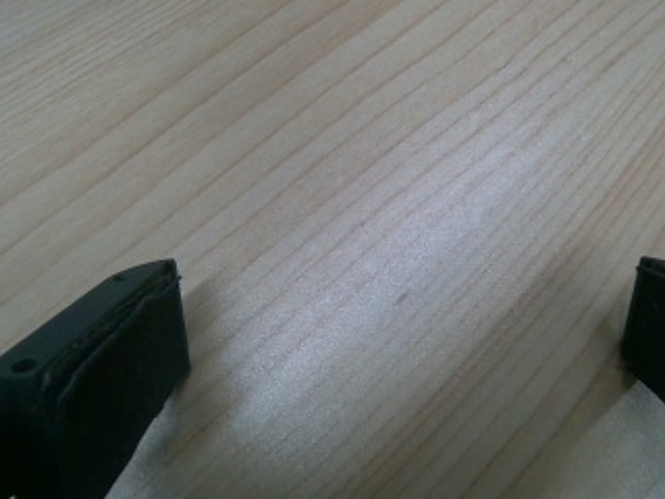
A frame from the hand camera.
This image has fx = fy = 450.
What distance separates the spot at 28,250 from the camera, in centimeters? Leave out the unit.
10.9
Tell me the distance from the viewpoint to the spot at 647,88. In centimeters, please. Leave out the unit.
11.4
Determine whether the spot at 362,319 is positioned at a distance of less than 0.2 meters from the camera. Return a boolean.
true
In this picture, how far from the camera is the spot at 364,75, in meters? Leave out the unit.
0.120
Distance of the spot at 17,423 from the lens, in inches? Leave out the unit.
2.2
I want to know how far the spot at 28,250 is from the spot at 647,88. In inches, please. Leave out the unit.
6.3
